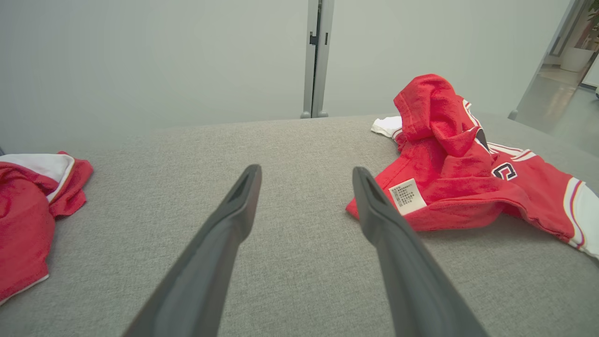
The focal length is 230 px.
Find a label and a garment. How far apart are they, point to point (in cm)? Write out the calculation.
Label: at (404, 192), depth ≈ 22.0 cm
Garment: at (458, 179), depth ≈ 22.5 cm
Difference in the image plane ≈ 5.9 cm
Depth difference = 22.5 − 22.0 = 0.5 cm
Straight-line distance = √(difference in the image plane² + depth difference²) = √(5.9² + 0.5²) = 5.9 cm
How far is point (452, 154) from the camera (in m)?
0.267
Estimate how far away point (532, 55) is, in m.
0.942
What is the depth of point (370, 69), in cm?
81.2
